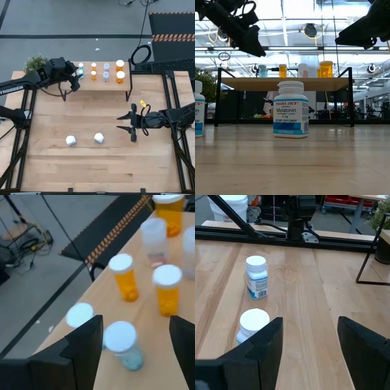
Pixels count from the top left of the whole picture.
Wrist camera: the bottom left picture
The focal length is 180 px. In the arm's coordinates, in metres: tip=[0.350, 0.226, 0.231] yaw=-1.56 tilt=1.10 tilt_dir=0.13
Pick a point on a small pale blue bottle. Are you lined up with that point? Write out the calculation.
Small pale blue bottle: pixel (122, 345)
Spot straight below the gripper: (150, 370)
Error right in the image ≈ -0.015 m
Error up in the image ≈ 0.001 m
Image right, in the arm's axes = (cos(yaw), sin(yaw)) = (cos(-1.56), sin(-1.56)) = (0.011, -1.000)
Image up, in the arm's axes = (-sin(yaw), cos(yaw)) = (1.000, 0.011)
Move = error right × image right + error up × image up = -0.015 × (0.011, -1.000) + 0.001 × (1.000, 0.011) = (0.001, 0.015) m
Target = tip + move = (0.350, 0.226) + (0.001, 0.015) = (0.351, 0.241) m
Length of the move = √(0.001² + 0.015²) = 0.015 m
Lined up (within 0.02 m)? 0.015 < 0.02, so yes
